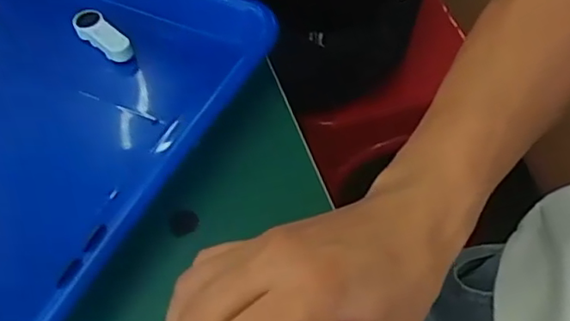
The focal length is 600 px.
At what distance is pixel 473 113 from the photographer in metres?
0.28

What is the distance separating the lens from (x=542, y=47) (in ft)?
0.97

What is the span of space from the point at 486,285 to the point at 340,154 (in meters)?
0.42

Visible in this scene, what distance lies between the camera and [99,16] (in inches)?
15.24

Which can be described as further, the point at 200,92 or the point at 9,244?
the point at 200,92

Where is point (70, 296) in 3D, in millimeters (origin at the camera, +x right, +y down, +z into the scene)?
(-92, 58, 263)

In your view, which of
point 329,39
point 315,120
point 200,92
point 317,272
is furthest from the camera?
point 315,120

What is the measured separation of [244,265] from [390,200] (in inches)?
2.87

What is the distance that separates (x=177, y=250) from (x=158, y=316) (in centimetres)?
3.5

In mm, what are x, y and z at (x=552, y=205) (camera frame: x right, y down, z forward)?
(174, 29, 377)

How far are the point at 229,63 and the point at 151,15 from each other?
0.217 ft

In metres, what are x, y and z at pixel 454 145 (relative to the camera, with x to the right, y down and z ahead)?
(0.078, -0.007, 0.272)

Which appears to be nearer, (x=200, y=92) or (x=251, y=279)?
(x=251, y=279)

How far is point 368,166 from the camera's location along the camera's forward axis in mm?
799

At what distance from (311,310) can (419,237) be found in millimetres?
60

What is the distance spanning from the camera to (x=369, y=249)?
0.776ft

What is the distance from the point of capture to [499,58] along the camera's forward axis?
11.73 inches

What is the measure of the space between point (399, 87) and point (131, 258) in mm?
515

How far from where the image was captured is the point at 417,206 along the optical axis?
0.841ft

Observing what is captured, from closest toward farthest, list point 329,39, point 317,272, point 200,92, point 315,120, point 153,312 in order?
point 317,272 → point 153,312 → point 200,92 → point 329,39 → point 315,120

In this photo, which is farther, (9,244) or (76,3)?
(76,3)

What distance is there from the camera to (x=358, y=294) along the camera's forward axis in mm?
226

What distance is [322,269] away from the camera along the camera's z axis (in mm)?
225
